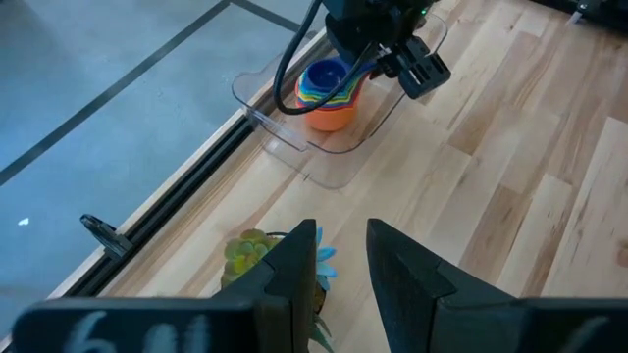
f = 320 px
Do you need to move left to be aligned with the small plant at (247, 248)? -> Yes.
Give the depth of the small plant at (247, 248) relative to the camera. [cm] -> Around 29.8 centimeters.
Seen from my wrist camera, is the small plant at (247, 248) above or below my line, and how far, in cm? -> Down by 10.7 centimeters.
